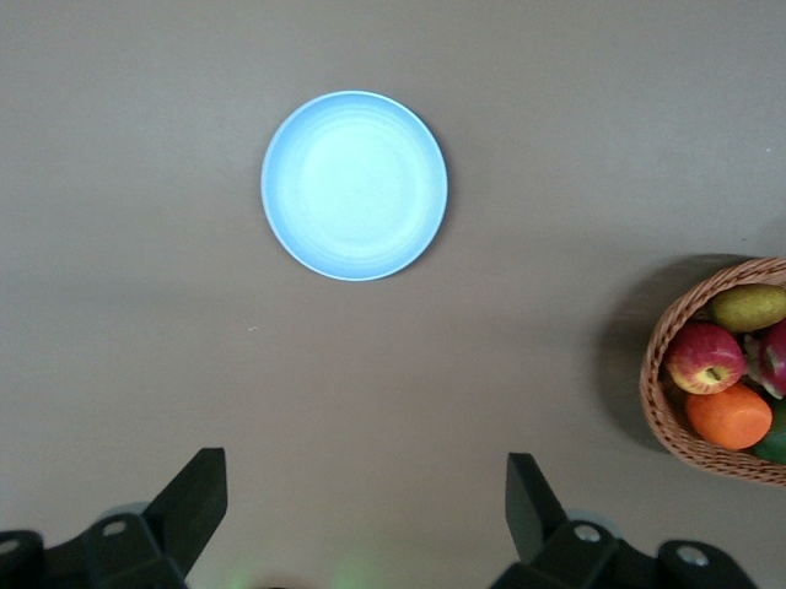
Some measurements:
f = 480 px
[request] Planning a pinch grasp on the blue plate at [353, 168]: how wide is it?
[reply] about 19.8 centimetres
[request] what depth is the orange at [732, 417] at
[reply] about 48.3 centimetres
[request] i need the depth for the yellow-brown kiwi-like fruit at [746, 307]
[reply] about 46.9 centimetres
